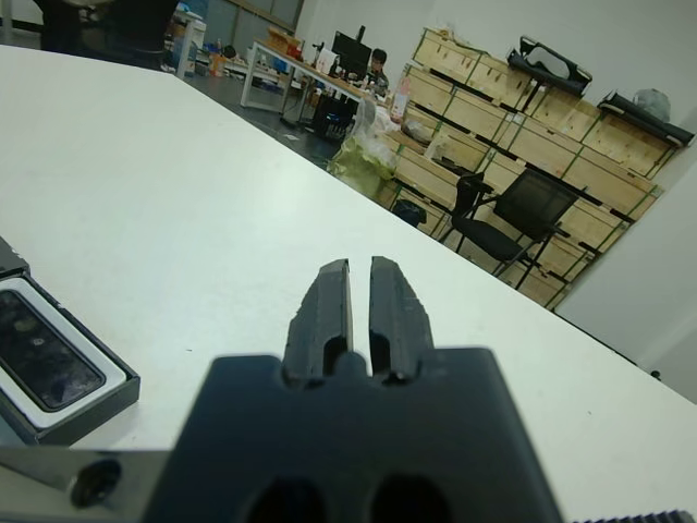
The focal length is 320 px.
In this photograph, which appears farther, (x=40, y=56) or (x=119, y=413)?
(x=40, y=56)

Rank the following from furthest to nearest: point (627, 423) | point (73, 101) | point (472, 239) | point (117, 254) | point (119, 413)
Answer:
1. point (472, 239)
2. point (73, 101)
3. point (627, 423)
4. point (117, 254)
5. point (119, 413)

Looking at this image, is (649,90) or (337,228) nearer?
(337,228)

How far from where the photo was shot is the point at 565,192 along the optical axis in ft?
6.757

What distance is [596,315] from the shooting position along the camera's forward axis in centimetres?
229.3

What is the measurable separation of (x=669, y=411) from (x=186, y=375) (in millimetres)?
606

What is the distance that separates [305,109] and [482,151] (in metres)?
2.823

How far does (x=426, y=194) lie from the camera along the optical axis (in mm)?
2548

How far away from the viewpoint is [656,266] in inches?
80.90

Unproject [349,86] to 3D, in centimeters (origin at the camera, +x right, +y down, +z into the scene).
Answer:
(-10.7, -188.9, 316.0)

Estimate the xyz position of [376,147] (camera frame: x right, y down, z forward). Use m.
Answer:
(0.122, -0.988, 2.419)

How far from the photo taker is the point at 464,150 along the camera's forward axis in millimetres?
2719

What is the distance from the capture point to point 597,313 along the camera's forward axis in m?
2.287

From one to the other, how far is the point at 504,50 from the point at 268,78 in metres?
3.247

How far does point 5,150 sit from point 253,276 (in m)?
0.275

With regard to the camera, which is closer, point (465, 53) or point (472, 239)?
point (472, 239)

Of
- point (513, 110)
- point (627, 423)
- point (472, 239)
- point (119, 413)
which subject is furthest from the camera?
point (513, 110)

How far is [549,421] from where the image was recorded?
0.318m

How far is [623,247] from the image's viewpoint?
213.2 centimetres

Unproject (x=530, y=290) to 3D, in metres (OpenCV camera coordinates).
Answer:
(1.339, 0.084, 2.531)

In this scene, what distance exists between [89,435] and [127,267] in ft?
0.457

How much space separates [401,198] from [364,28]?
2.493m

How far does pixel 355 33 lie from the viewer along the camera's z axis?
3.824 metres
